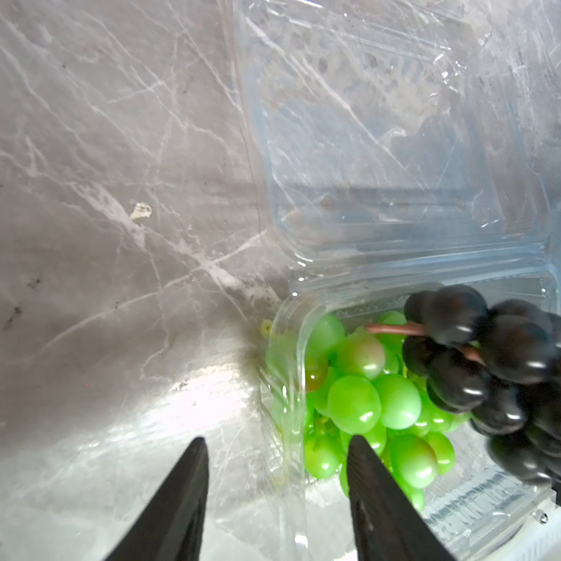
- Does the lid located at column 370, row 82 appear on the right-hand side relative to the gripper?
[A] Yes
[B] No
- [A] Yes
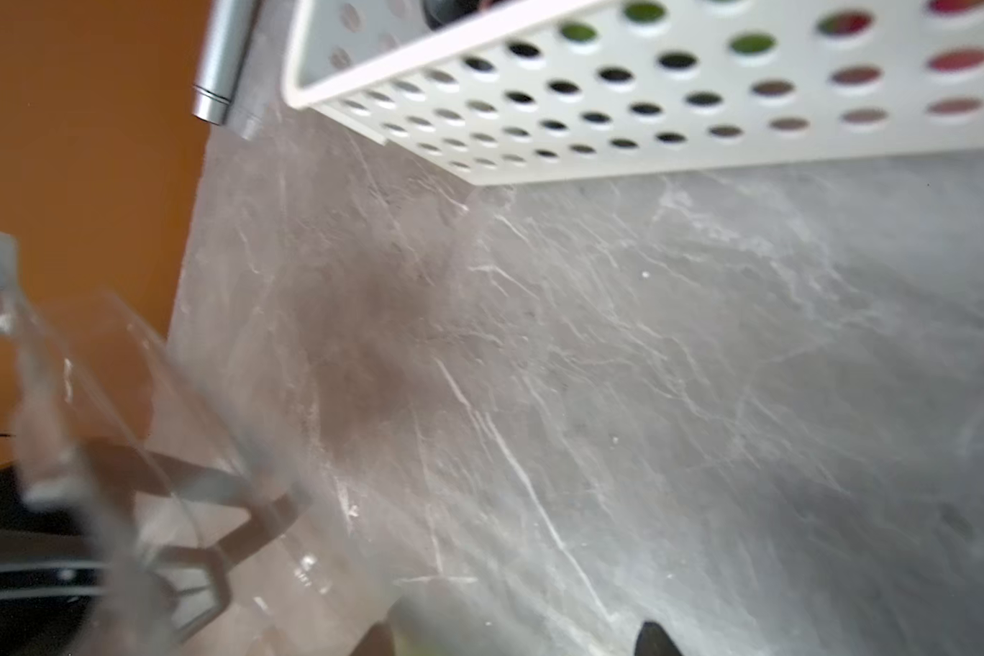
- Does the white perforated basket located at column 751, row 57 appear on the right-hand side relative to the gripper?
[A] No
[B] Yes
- [B] Yes
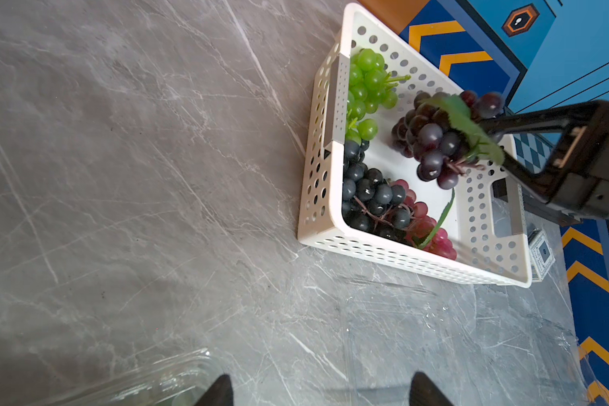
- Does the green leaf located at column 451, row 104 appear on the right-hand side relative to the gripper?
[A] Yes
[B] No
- [A] Yes
